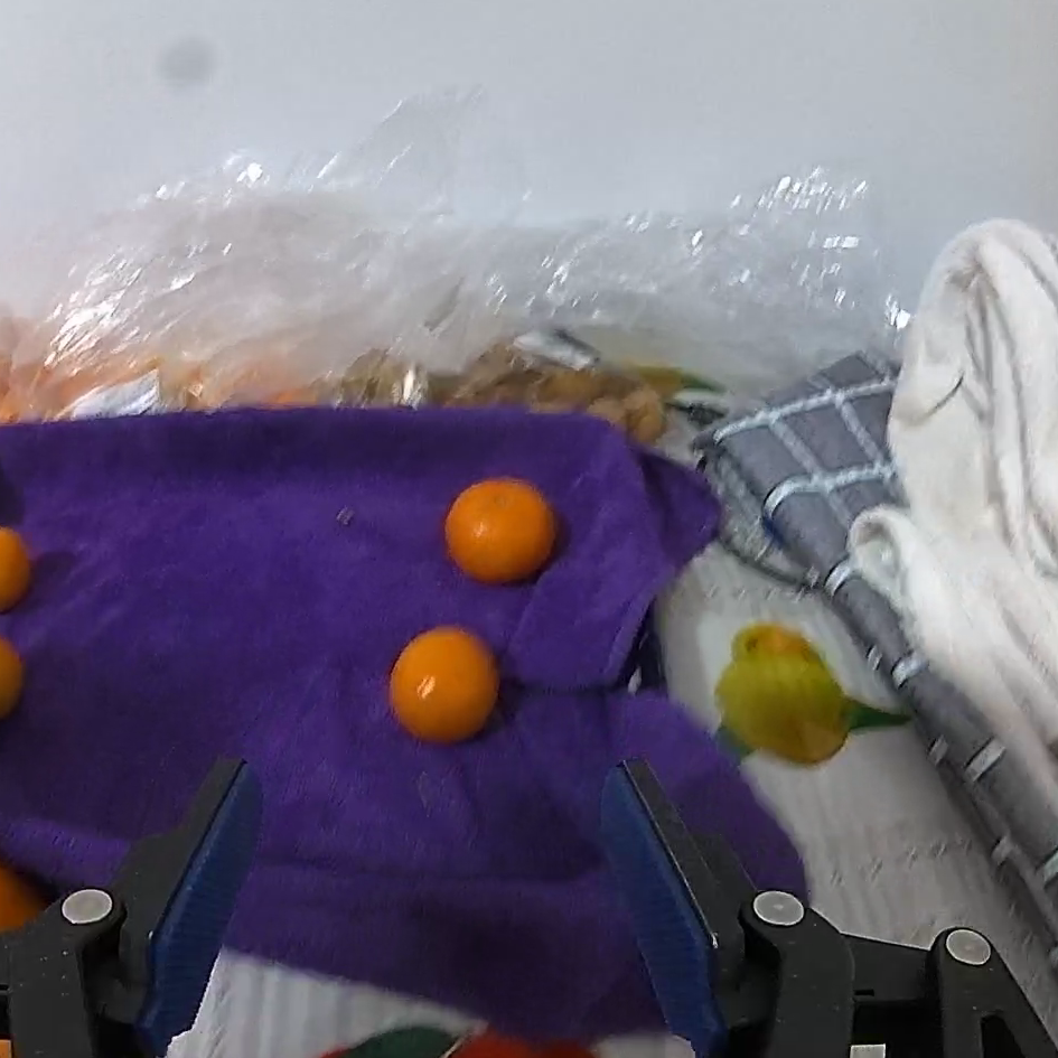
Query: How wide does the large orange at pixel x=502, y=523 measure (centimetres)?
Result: 4.0
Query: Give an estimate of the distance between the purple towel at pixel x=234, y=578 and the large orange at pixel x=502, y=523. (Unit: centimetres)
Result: 10.5
